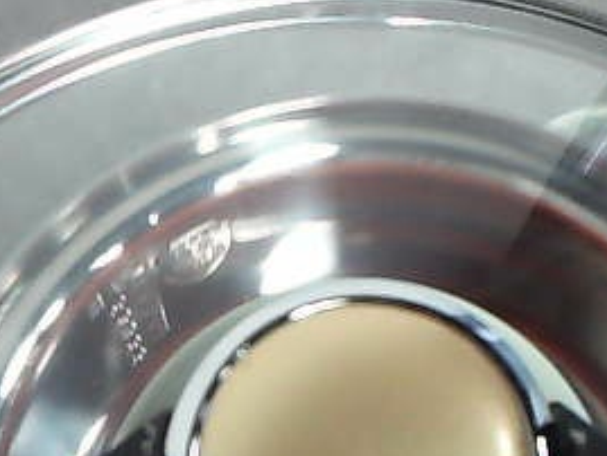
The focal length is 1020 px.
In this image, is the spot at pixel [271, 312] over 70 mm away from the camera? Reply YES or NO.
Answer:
YES
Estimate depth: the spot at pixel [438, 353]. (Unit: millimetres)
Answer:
I'd say 112 mm.
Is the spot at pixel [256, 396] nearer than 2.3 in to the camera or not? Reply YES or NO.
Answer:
NO
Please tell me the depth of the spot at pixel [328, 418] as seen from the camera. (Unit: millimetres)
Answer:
It's roughly 109 mm from the lens.
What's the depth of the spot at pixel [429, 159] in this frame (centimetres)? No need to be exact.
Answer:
20 cm or so.
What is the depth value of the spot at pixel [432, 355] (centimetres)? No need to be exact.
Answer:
Somewhere near 11 cm.
